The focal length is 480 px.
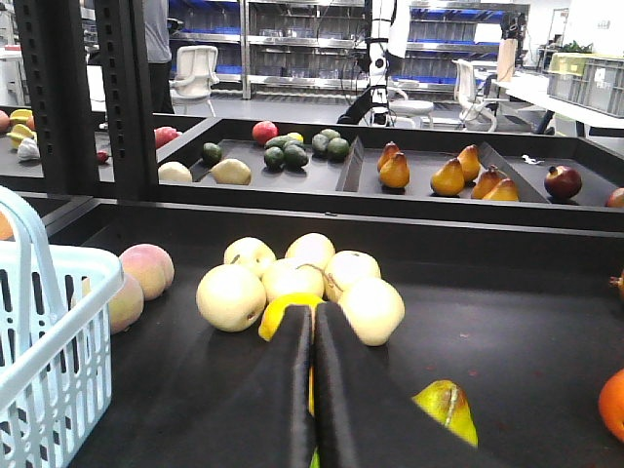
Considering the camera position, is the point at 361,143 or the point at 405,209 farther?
the point at 361,143

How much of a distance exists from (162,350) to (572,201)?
0.99 metres

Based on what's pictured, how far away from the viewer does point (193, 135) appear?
1.32 metres

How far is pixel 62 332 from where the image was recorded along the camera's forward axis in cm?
34.5

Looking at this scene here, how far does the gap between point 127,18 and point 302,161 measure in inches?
23.96

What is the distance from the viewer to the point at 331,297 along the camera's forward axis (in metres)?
0.64

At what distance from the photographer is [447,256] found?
0.81 meters

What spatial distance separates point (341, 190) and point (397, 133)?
23.88 inches

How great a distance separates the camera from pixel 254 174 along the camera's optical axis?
1.24 meters

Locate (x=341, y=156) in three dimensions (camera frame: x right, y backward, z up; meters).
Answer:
(0.097, -1.393, 0.181)

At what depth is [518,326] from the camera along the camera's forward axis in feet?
2.12

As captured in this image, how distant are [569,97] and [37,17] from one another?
2326 millimetres

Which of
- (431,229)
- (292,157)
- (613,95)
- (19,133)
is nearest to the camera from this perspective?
(431,229)

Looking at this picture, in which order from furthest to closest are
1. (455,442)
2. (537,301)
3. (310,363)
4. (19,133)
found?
(19,133) > (537,301) > (310,363) > (455,442)

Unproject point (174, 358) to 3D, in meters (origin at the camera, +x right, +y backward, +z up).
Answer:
(-0.153, -0.554, -0.159)

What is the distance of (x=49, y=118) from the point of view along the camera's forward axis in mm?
818

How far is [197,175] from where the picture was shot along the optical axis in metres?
1.21

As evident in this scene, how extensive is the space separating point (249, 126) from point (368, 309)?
3.683 feet

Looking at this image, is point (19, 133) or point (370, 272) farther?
point (19, 133)

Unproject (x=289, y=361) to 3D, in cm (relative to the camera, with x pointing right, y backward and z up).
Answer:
(-0.3, -8.8, -2.6)

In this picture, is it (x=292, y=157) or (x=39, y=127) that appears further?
(x=292, y=157)

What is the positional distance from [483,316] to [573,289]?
0.613 feet

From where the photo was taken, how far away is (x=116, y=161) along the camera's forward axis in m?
0.83
